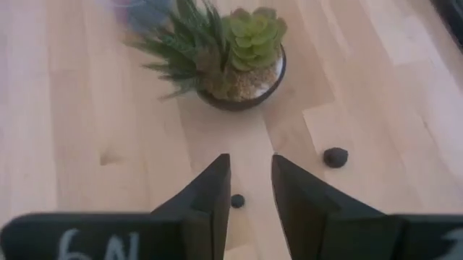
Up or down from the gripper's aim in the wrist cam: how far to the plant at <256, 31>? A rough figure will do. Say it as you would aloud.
up by seven centimetres
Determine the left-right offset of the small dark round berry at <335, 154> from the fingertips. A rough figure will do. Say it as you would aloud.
right by ten centimetres
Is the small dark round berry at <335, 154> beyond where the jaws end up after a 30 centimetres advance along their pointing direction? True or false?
false
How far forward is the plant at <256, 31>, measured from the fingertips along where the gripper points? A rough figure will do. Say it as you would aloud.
fourteen centimetres
